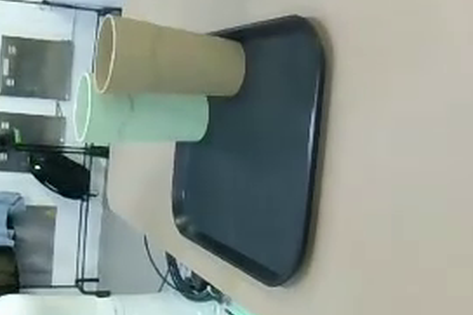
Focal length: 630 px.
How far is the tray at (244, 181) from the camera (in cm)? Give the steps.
Actual size ~ 26.4 cm
Edges: (235, 265), (260, 22)
Size in the image = sqrt((260 - 235)**2 + (265 - 22)**2) = 244 px
Depth = focal length * actual size / size in the image = 630 * 26.4 / 244 = 68.2 cm
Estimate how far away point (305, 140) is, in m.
0.581
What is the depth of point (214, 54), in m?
0.684
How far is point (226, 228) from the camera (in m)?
0.737
